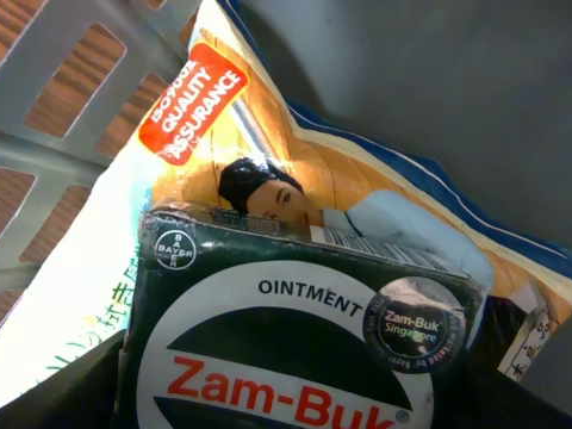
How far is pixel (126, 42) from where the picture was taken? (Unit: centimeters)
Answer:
8.5 cm
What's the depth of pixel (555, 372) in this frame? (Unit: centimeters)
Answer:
12.2 cm
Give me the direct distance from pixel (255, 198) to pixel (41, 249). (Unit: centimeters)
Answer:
6.5 cm
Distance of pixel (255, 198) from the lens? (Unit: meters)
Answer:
0.086 m
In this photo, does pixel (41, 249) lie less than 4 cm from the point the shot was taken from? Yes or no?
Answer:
no
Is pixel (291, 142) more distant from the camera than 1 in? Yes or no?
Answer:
yes
